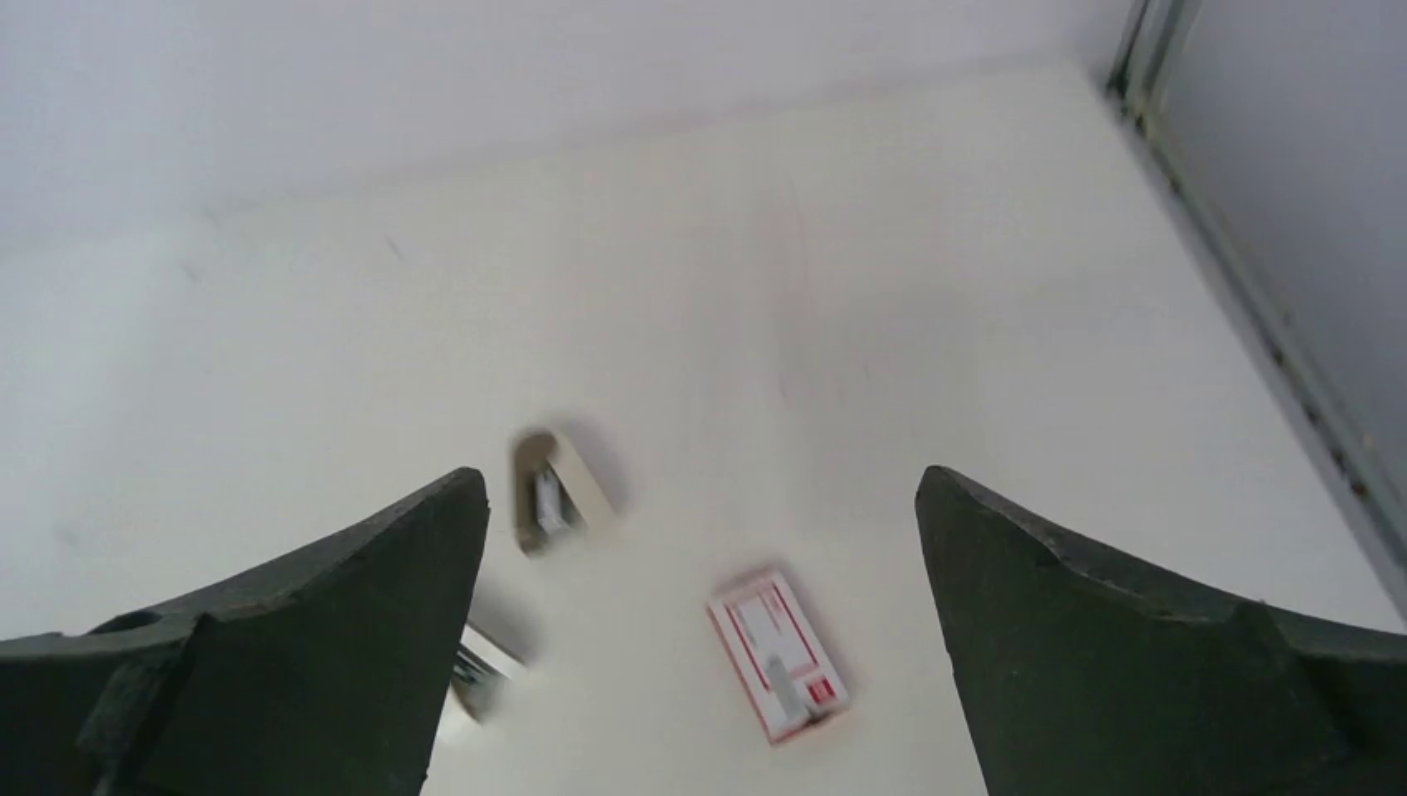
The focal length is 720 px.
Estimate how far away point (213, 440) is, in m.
0.464
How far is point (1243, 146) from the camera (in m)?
0.429
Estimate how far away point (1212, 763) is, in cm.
6.4
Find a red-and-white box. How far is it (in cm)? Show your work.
Position in the image: (798, 695)
Opposite edges: (742, 579), (812, 726)
Size in pixels = √((812 - 742)² + (726 - 579)²) = 163 px
True size ≈ 7.1 cm
Depth = focal length · true size / size in pixels = 720 · 7.1 / 163 = 31.4 cm
